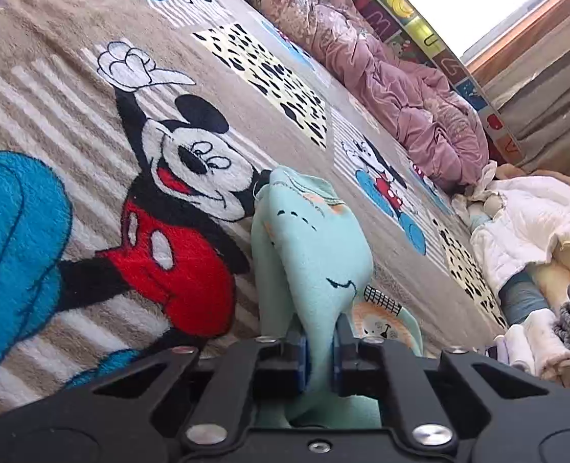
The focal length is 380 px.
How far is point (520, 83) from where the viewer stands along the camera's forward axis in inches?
54.07

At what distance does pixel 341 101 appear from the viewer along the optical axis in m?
0.930

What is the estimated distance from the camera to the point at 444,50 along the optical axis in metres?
1.362

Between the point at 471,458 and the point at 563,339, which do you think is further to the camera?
the point at 563,339

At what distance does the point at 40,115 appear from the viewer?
193mm

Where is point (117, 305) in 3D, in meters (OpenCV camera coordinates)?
(-0.079, 0.034, 0.164)

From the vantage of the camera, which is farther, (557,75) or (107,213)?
(557,75)

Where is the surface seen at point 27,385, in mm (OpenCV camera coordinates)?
(-97, 56, 109)

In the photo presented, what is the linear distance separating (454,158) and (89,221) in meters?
1.259

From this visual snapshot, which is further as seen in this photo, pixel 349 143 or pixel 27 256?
pixel 349 143

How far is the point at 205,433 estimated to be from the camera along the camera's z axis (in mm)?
61

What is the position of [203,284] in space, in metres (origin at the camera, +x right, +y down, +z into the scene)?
(-0.047, 0.030, 0.213)

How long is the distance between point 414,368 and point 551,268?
96.4cm

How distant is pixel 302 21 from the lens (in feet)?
3.488

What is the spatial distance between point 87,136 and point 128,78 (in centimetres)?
10.8

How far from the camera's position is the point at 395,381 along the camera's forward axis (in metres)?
0.077

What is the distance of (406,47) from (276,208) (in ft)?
4.912

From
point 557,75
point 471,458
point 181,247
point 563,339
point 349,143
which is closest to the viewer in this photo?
point 471,458

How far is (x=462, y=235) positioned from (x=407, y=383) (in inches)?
41.97

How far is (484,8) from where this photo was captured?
1.364 m

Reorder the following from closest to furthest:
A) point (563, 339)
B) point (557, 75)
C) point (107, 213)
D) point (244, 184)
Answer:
point (107, 213) → point (244, 184) → point (563, 339) → point (557, 75)

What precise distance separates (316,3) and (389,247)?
1.043 m

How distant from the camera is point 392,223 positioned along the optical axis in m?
0.567
